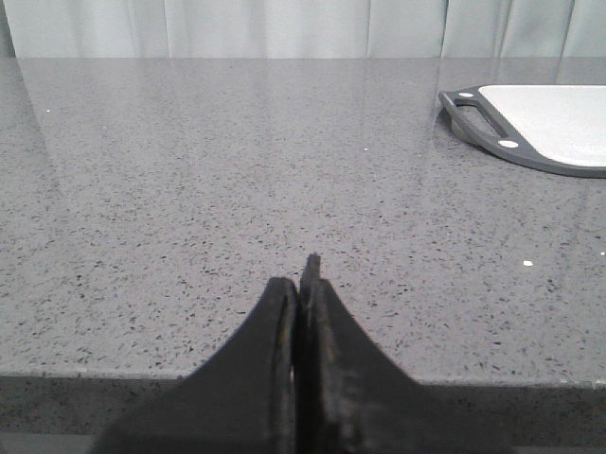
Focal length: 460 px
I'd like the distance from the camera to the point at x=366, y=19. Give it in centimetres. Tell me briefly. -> Roughly 71.6 centimeters from the viewpoint.
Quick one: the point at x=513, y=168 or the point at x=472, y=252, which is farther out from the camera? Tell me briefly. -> Probably the point at x=513, y=168.
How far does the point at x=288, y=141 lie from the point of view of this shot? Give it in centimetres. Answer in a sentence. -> Its depth is about 42.1 centimeters.
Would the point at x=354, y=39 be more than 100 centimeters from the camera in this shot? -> No
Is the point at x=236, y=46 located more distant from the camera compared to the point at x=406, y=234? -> Yes
